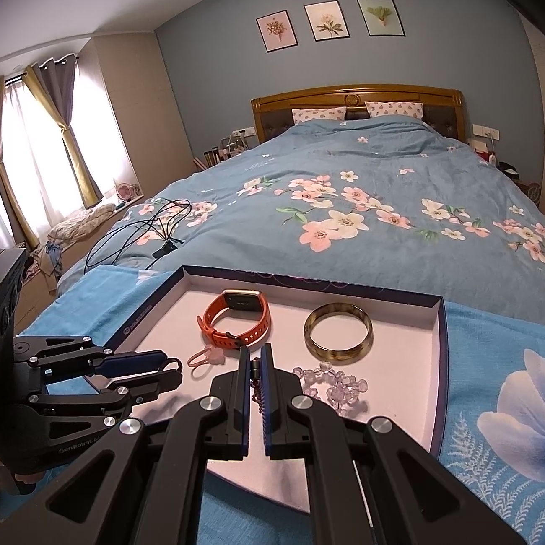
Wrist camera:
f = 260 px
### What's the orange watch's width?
66 millimetres

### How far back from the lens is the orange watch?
265 millimetres

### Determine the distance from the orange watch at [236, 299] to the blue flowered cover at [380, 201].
557 millimetres

